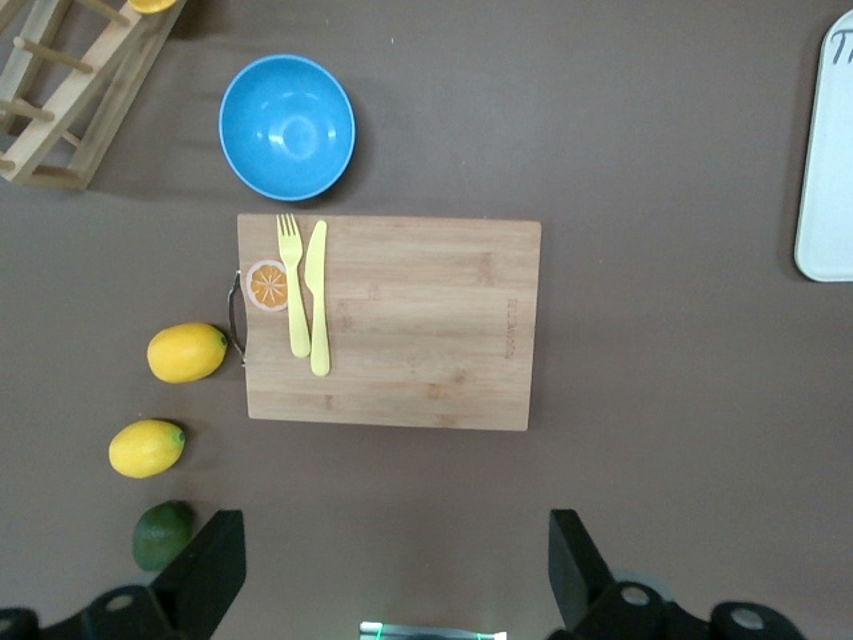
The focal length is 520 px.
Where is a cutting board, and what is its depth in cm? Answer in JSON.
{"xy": [427, 335], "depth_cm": 57.4}
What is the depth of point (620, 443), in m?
0.605
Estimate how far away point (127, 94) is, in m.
0.533
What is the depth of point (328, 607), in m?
0.671
